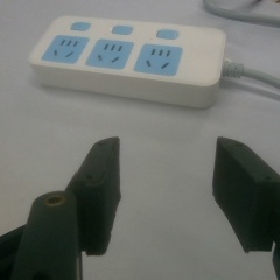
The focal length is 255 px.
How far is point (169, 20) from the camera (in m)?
0.280
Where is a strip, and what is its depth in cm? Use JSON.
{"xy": [132, 62], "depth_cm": 20.7}
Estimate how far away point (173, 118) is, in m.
0.211
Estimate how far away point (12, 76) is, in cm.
25.4
